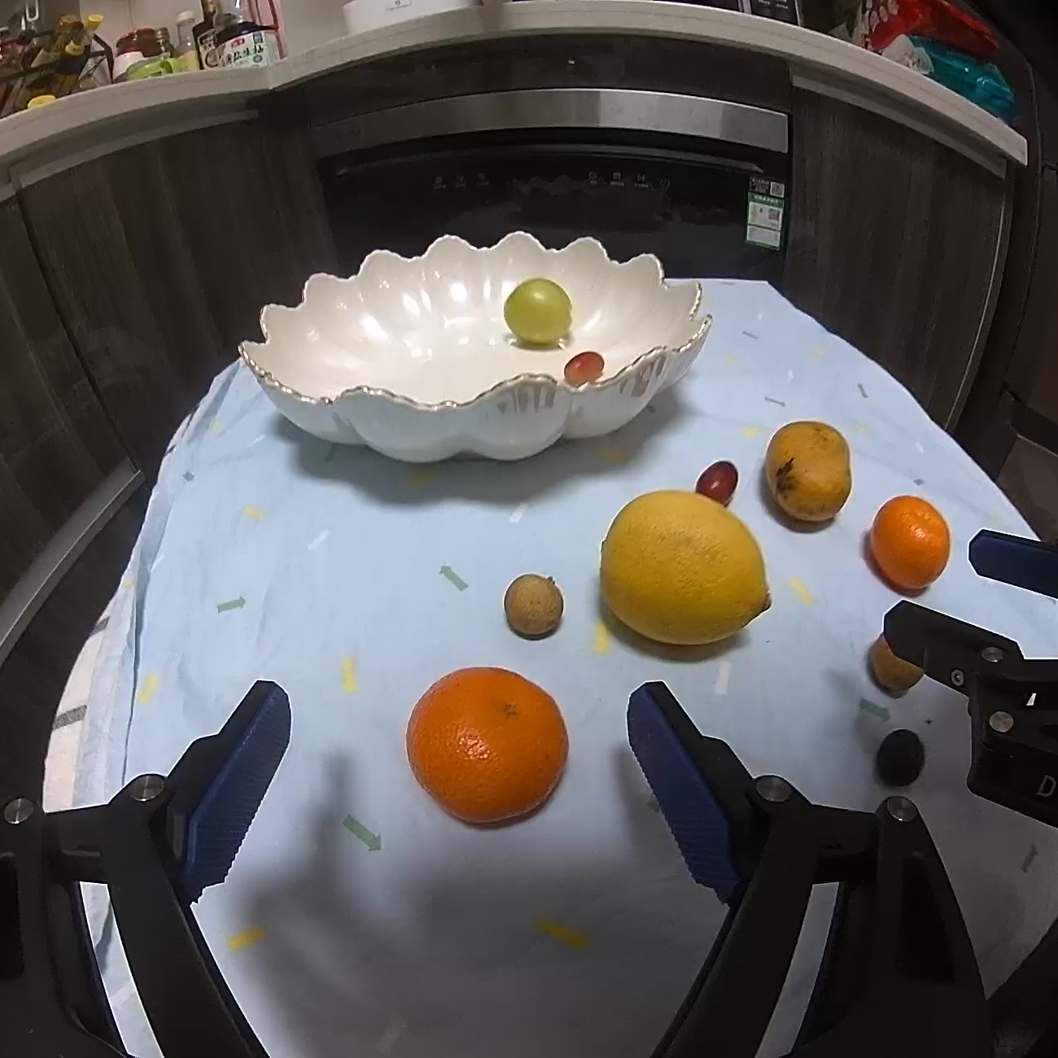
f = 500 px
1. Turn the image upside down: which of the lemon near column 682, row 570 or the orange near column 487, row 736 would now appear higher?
the orange
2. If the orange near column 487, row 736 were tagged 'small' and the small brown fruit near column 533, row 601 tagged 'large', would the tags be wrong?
yes
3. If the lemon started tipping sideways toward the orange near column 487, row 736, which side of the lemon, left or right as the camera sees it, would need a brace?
left
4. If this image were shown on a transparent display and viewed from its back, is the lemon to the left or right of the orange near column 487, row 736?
left
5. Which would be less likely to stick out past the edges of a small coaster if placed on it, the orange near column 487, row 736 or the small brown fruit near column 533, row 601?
the small brown fruit
